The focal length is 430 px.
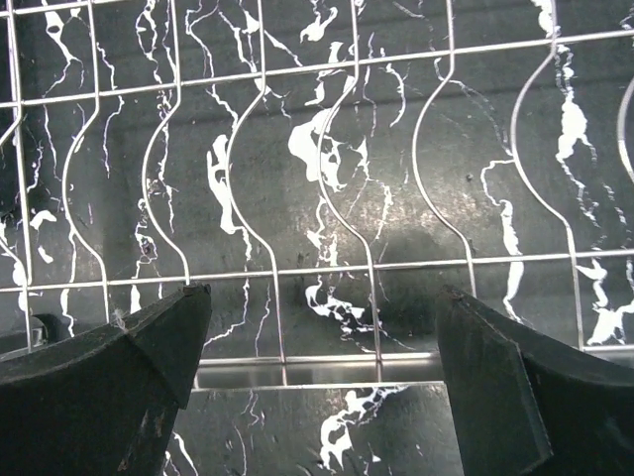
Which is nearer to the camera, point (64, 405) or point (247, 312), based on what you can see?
point (64, 405)

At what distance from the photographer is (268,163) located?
22.7 cm

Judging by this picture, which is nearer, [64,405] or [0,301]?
[64,405]

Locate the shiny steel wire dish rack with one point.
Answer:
(367,263)

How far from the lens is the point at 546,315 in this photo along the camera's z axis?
0.201 meters

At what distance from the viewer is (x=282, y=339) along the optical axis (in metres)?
0.224

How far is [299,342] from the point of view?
0.222 m

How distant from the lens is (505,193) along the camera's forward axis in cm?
20.5

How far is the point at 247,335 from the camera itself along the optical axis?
0.745 feet

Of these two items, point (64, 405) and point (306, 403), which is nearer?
point (64, 405)

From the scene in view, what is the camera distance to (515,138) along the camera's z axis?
205 mm

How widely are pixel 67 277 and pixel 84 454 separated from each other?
0.638 ft

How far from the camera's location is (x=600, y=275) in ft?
0.645

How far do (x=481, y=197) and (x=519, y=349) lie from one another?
0.447ft

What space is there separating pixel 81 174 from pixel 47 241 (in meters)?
0.043

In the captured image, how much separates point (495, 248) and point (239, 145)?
0.141 meters

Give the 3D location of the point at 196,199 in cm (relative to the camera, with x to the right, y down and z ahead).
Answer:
(-6.4, -2.0, 23.3)

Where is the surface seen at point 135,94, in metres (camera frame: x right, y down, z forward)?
(-0.099, -0.078, 0.241)
